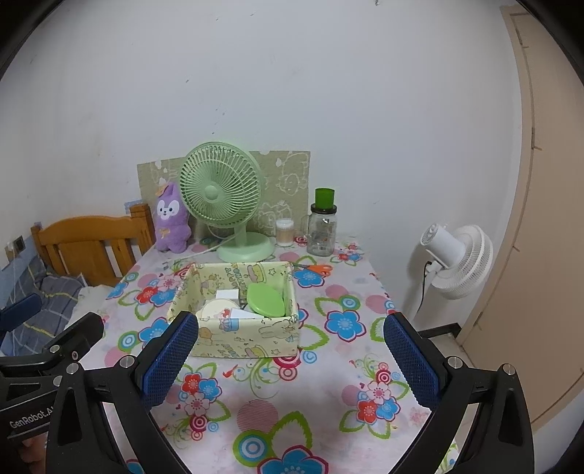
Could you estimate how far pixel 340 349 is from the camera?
1.171ft

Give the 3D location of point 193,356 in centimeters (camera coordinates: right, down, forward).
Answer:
(-16.8, 18.5, 33.2)

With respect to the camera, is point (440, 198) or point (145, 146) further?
point (440, 198)

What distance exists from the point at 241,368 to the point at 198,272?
203 millimetres

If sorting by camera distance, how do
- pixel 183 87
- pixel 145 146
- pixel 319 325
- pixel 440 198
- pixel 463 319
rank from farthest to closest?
pixel 463 319 → pixel 440 198 → pixel 145 146 → pixel 183 87 → pixel 319 325

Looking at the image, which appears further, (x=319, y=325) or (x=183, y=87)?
(x=183, y=87)

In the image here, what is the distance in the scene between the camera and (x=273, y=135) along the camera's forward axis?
0.614 metres

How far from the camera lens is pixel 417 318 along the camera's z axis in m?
1.064

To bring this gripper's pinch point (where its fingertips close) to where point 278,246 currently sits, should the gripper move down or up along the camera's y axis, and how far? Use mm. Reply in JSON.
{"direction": "up", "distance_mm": 47}

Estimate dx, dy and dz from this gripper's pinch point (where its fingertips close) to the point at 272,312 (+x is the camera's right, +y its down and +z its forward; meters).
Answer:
(-0.030, 0.069, 0.237)

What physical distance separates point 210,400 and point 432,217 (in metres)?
0.917

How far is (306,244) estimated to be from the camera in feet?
2.192

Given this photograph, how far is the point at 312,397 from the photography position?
0.912ft

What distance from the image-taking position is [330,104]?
573mm

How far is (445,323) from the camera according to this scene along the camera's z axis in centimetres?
111.0

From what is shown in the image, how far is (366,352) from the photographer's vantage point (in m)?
0.349

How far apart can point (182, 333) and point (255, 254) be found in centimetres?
53.5

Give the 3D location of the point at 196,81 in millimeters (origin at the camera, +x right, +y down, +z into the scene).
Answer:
(-291, -520, 506)

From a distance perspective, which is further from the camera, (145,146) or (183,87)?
(145,146)

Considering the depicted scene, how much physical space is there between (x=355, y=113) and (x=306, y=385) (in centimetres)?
71.6

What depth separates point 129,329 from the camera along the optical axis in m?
0.364

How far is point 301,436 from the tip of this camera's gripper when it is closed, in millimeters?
231

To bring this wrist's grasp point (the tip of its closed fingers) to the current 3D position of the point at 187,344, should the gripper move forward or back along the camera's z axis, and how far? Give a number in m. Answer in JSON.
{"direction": "back", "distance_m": 0.035}

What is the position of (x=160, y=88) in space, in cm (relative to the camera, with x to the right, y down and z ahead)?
(-42.1, -52.4, 49.6)

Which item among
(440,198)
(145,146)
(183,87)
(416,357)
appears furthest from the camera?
(440,198)

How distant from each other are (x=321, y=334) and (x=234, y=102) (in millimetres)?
659

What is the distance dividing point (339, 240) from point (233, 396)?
1.891 feet
